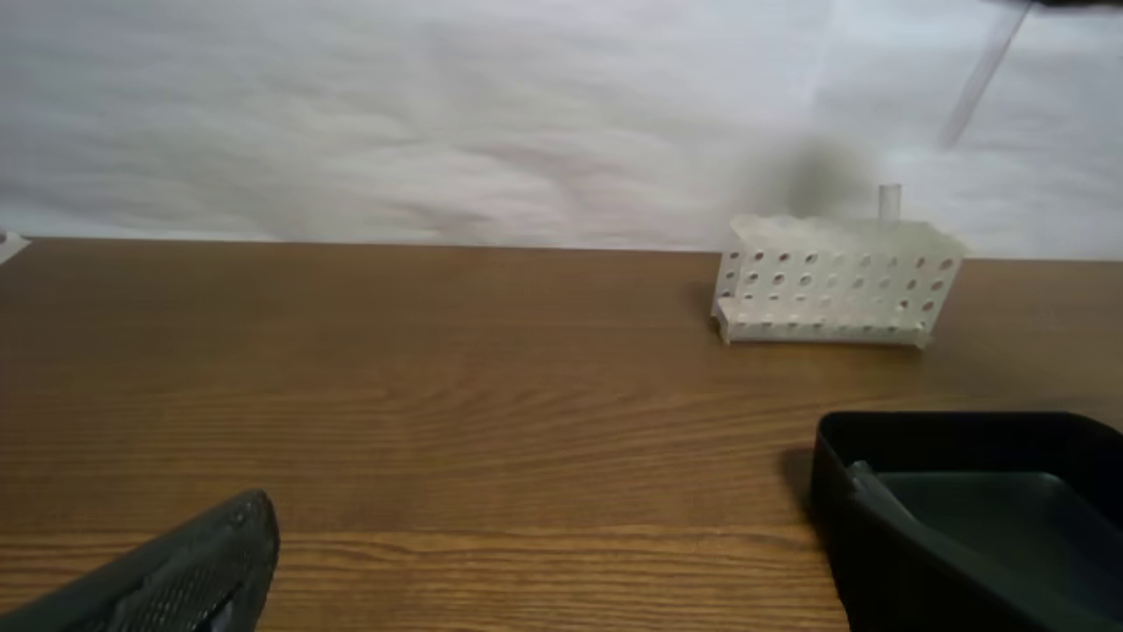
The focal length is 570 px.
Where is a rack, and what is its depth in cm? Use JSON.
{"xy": [836, 280], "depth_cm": 45.8}
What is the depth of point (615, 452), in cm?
36.1
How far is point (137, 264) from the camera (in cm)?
57.1
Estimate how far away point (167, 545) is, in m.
0.07
